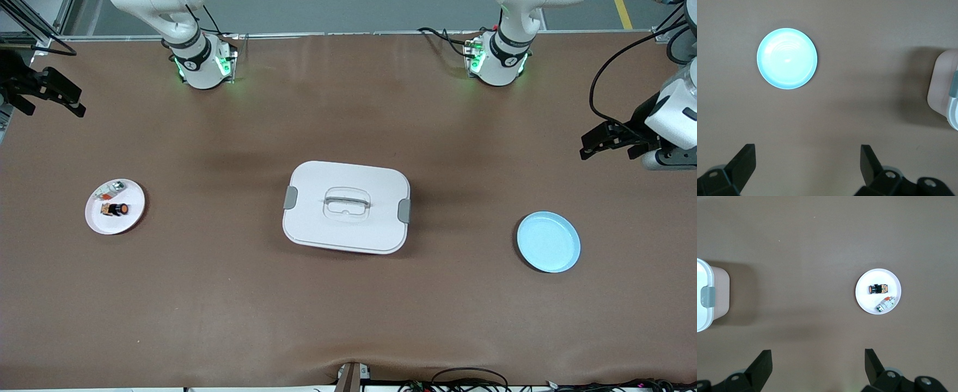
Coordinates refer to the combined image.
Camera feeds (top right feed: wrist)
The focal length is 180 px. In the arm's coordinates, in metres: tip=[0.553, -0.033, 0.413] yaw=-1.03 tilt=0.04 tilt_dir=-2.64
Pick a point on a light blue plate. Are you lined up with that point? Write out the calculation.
Light blue plate: at (787, 58)
Spot straight below the gripper: (816, 90)
Offset right in the image ≈ -0.087 m
Offset up in the image ≈ 0.105 m
Image right, in the arm's axes = (cos(yaw), sin(yaw)) = (cos(-1.03), sin(-1.03)) = (0.515, -0.857)
Image up, in the arm's axes = (-sin(yaw), cos(yaw)) = (0.857, 0.515)
Move = offset right × image right + offset up × image up = -0.087 × (0.515, -0.857) + 0.105 × (0.857, 0.515) = (0.045, 0.129) m
Goal = tip + move = (0.553, -0.033) + (0.045, 0.129) = (0.598, 0.096) m
Distance to move = √(0.045² + 0.129²) = 0.137 m
Lined up (within 0.02 m)? 0.137 ≥ 0.02, so no
